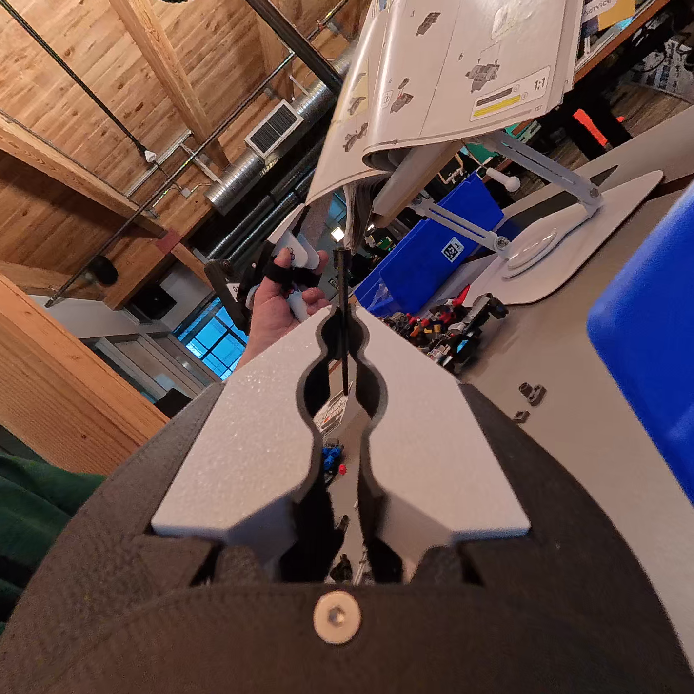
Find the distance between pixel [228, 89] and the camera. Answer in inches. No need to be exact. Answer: The camera is 182in from pixel [228, 89].
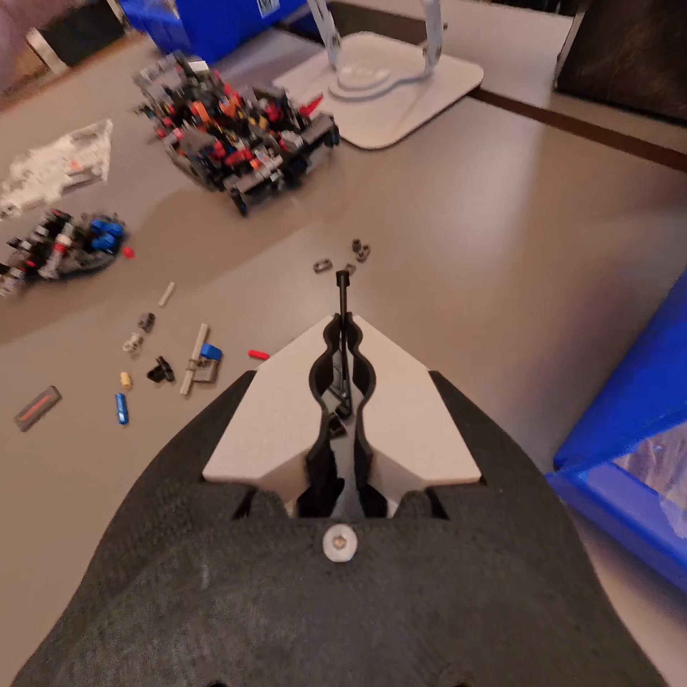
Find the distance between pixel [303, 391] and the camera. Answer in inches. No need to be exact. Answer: The camera is 3in from pixel [303, 391].
